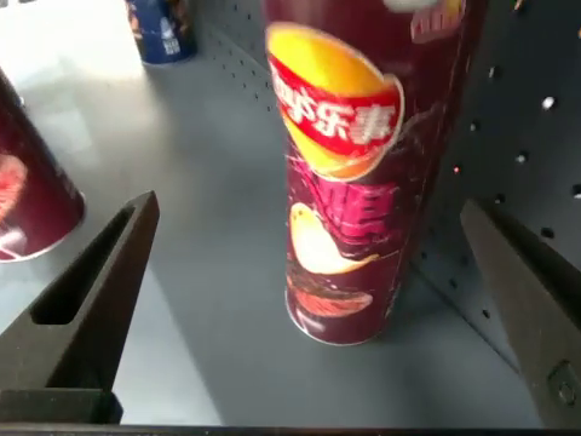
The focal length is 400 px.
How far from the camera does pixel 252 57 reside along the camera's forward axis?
1.217 feet

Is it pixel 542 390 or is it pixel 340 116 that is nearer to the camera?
pixel 542 390

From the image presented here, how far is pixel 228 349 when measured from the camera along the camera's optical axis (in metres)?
0.25

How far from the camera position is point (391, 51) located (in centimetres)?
9.9

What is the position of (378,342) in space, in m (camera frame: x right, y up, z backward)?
(0.056, -0.080, -0.255)

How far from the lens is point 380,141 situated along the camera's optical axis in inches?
4.75

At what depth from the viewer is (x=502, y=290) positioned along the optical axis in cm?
10.1

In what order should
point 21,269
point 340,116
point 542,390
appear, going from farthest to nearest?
point 21,269 → point 340,116 → point 542,390

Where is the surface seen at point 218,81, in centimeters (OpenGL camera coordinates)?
(-8.3, 15.7, -45.4)

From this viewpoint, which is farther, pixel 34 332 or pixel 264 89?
pixel 264 89

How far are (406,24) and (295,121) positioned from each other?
0.148ft

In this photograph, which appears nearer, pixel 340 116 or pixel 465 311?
pixel 340 116

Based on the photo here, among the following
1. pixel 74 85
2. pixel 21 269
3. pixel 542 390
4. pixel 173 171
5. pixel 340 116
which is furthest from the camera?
pixel 74 85

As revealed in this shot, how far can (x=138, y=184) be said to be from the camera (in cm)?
34.9

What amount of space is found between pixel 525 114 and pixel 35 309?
0.17 metres

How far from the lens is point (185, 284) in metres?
0.28

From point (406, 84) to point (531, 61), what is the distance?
0.244 ft

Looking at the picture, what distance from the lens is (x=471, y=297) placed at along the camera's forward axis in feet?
0.80

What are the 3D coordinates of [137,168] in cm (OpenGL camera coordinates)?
(-14.1, 4.5, -36.3)

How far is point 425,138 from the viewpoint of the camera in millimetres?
125

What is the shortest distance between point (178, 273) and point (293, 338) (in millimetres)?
99
